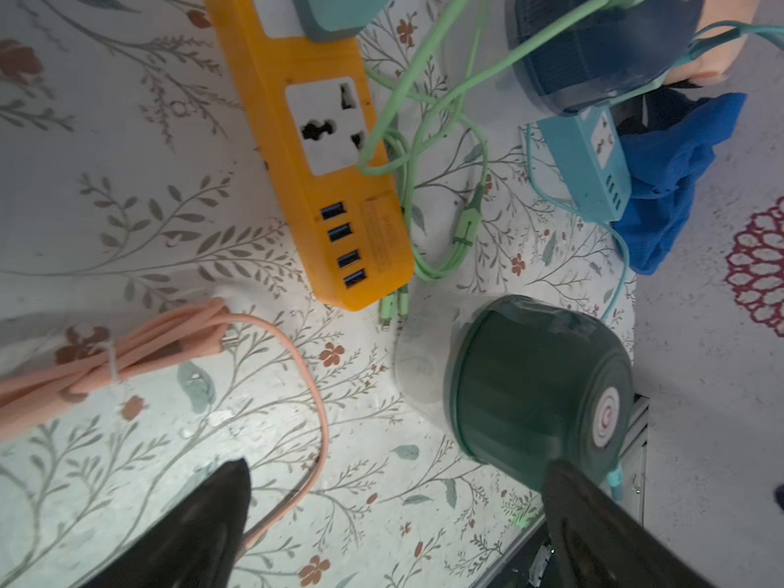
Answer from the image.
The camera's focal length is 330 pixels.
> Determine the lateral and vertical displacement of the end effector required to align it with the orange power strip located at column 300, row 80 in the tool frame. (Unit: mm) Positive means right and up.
-40, 98
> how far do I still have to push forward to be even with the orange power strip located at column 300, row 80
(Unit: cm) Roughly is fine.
9
